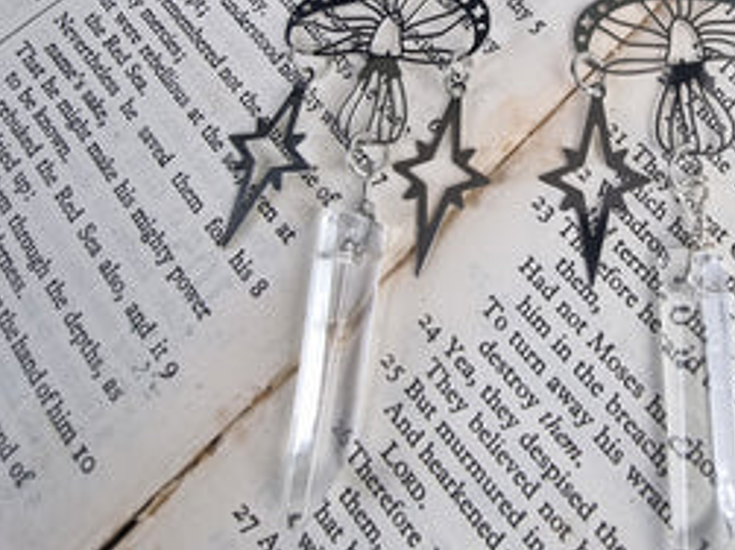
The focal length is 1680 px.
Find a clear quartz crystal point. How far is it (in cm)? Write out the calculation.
Position in the image: (332, 352)
Edge pixels: (297, 522), (355, 212)
Apparent span = sqrt((355 - 297)^2 + (522 - 212)^2) = 315 px
Physical span: about 4.3 cm
Depth = focal length * physical span / apparent span = 1680 * 4.3 / 315 = 22.9 cm
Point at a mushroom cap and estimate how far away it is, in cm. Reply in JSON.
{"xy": [689, 4], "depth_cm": 24.9}
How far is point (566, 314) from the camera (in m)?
0.230
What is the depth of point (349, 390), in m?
0.227
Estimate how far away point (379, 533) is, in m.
0.219
